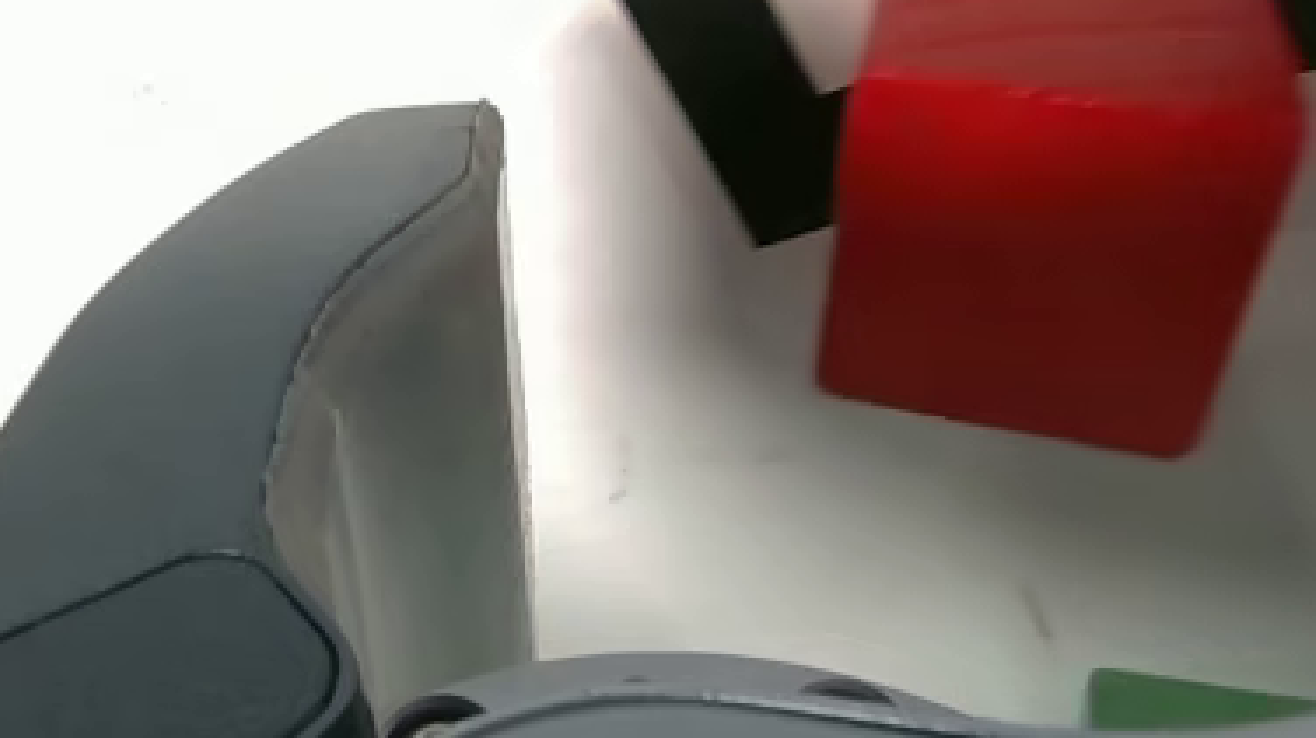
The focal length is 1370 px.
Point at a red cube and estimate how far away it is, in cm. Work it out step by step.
Position in the image: (1076, 117)
Opposite edges: (841, 147), (1276, 220)
Apparent span = √((1276 - 841)² + (220 - 147)²) = 441 px
Actual span ≈ 3.8 cm
Distance from the camera = focal length × actual span / apparent span = 1370 × 3.8 / 441 = 11.8 cm
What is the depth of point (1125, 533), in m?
0.197
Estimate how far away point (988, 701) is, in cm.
22.5
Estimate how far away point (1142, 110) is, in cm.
11.9
